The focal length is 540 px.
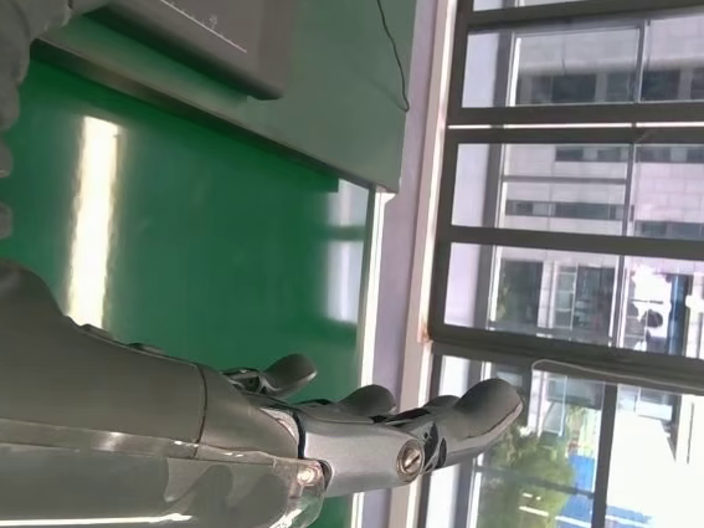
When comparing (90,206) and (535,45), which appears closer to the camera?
(90,206)

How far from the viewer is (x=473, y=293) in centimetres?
281.6

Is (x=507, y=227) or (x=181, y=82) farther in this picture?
(x=507, y=227)

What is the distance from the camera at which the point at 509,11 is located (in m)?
2.818

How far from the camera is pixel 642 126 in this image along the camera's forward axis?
2.465m

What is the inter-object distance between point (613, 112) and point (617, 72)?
202 millimetres

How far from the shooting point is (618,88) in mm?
2539

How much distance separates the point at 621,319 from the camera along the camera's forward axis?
96.48 inches

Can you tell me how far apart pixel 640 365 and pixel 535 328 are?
49.7 cm

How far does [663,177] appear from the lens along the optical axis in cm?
240.9

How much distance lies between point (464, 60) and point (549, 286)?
4.365 ft

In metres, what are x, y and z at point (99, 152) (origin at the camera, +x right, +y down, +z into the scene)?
(-0.199, -0.089, 0.432)

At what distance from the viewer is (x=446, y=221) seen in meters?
2.913

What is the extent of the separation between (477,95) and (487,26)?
38.1 cm

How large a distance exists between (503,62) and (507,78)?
0.314ft

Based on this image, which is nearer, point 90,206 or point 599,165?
point 90,206

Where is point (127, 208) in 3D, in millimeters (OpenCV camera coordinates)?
(-189, -47, 459)

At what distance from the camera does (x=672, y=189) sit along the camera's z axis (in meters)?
2.386

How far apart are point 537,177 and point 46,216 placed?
2607mm

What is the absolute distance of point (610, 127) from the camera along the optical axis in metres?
2.537

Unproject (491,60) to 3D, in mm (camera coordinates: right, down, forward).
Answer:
(758, -1107, 2864)
